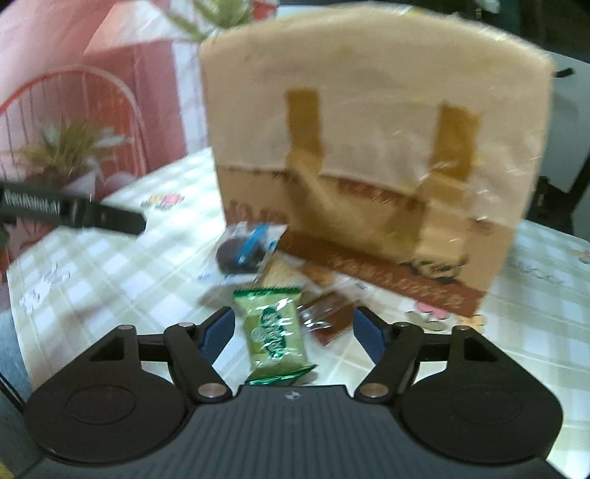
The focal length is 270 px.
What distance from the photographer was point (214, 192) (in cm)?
42.9

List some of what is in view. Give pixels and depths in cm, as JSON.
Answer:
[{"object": "brown packet", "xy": [328, 317], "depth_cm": 21.5}, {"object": "green packet", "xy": [275, 332], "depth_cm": 18.3}, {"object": "cracker packet", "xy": [280, 275], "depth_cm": 23.4}]

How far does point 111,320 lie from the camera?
0.218 meters

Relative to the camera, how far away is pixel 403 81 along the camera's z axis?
13.6 centimetres

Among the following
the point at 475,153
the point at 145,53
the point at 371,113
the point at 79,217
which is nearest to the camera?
the point at 79,217

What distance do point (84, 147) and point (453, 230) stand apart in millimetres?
631

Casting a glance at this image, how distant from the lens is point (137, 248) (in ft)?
1.027

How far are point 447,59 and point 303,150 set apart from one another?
126 mm

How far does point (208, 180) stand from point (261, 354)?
37.6cm

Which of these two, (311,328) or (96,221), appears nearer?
(96,221)

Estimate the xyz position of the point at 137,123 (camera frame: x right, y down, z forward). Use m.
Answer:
(-0.352, -0.271, 0.502)

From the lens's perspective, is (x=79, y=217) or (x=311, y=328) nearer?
(x=79, y=217)

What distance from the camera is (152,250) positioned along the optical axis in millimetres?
309

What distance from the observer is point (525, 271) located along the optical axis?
0.239 metres

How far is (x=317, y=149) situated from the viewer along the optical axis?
19.7cm

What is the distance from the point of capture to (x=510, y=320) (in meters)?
0.191

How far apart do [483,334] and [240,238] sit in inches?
9.00

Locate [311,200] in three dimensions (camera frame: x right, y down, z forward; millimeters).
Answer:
(14, -37, 229)
